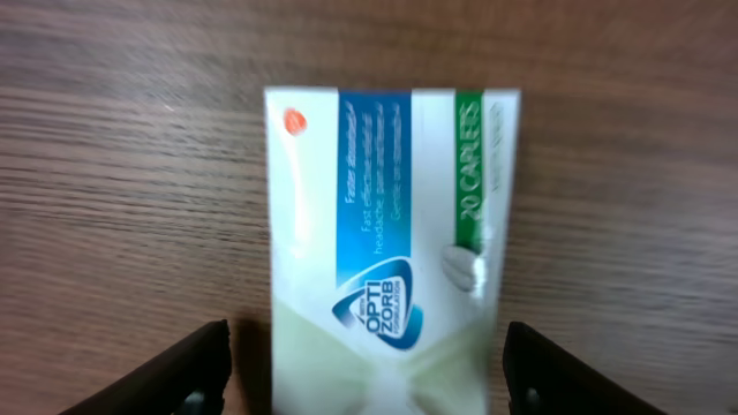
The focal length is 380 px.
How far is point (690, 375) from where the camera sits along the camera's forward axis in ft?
0.37

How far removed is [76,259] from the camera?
0.349ft

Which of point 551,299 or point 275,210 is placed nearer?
point 275,210

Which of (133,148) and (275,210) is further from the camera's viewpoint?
(133,148)

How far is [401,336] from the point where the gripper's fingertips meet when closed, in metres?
0.02

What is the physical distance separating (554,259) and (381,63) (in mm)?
76

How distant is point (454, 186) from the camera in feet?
0.26

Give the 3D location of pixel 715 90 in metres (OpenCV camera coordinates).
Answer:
(0.101, -0.034, 0.108)

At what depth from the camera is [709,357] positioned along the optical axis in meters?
0.11

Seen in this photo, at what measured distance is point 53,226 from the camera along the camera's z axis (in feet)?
0.35

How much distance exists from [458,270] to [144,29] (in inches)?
4.19

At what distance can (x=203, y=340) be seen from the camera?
8.1 centimetres

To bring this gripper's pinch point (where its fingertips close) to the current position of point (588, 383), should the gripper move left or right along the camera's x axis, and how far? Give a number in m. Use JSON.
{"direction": "right", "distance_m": 0.038}

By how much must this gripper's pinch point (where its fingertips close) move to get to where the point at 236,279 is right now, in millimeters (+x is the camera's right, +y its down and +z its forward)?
(-37, -13, 13)

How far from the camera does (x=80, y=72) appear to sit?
0.10 meters

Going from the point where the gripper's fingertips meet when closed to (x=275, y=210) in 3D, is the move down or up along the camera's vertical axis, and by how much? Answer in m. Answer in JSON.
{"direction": "up", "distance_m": 0.033}

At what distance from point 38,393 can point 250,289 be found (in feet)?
0.23

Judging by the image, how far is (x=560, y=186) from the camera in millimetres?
108

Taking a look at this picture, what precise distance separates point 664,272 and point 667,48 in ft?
0.21

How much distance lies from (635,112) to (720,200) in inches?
1.45

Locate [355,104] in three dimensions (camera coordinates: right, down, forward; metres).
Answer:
(-0.003, -0.022, 0.081)

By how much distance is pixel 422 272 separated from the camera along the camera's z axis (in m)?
0.08

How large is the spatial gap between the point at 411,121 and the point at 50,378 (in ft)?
0.41

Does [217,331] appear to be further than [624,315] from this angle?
No

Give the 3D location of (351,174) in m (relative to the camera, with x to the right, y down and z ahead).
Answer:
(-0.004, -0.007, 0.080)
